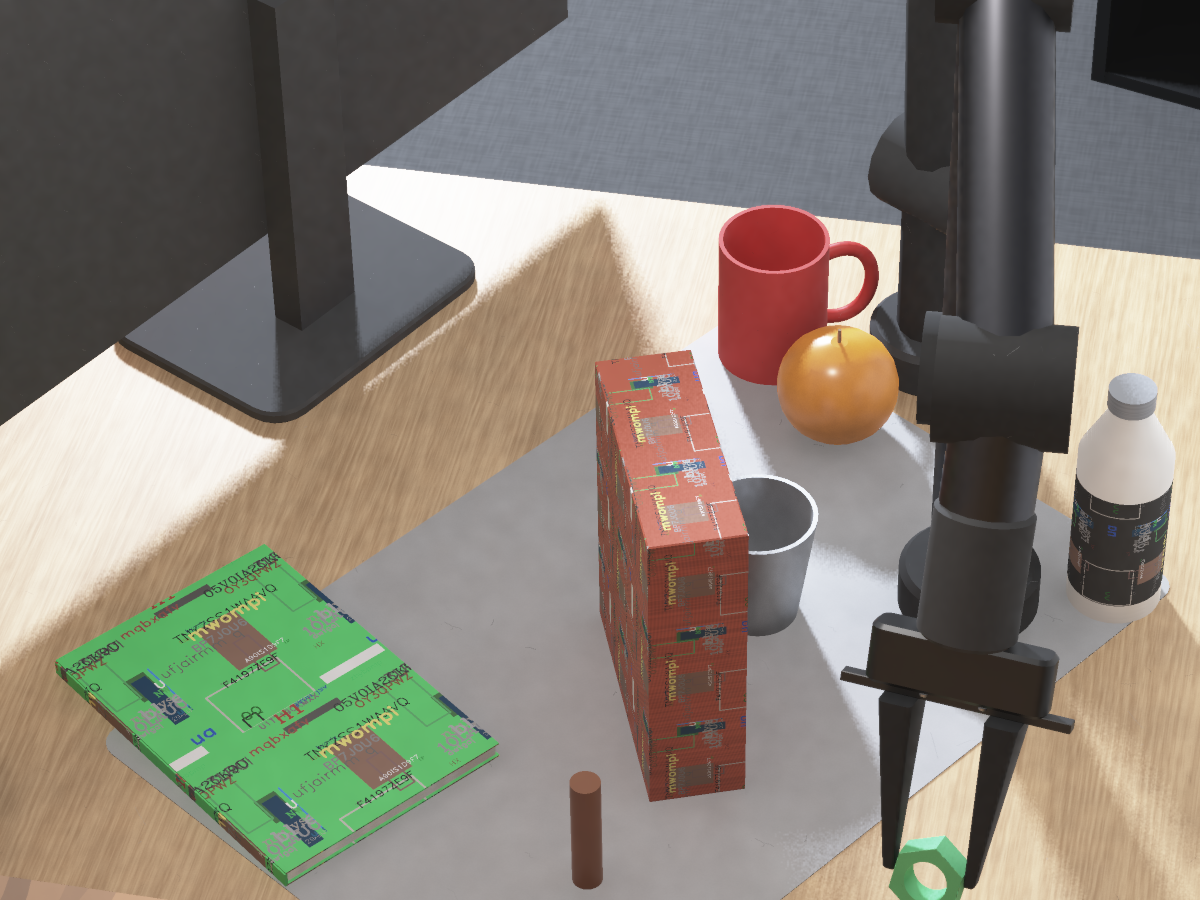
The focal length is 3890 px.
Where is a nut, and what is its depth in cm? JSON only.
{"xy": [935, 855], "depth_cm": 218.0}
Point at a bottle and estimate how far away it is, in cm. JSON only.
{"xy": [1121, 507], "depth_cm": 240.9}
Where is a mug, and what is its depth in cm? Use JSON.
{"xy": [778, 286], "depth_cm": 259.8}
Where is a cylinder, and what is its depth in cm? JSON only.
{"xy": [586, 830], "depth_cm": 227.5}
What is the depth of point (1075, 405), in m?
2.635
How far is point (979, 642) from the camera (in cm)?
211.9
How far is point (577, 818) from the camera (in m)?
2.270
